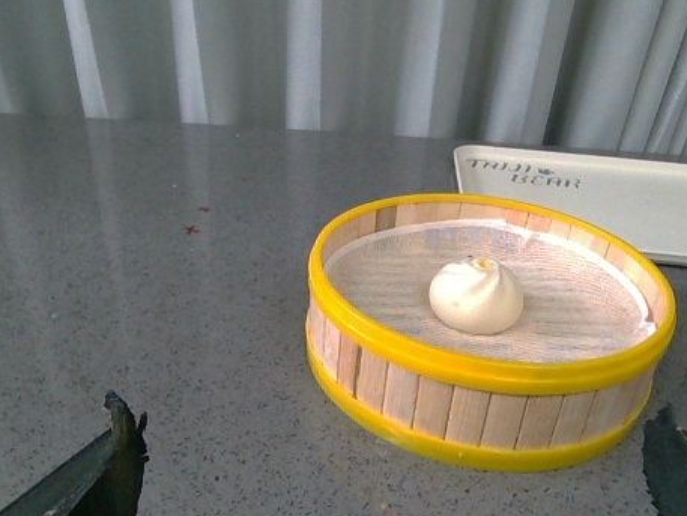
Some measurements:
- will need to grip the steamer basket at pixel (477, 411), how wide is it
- 7.3 inches
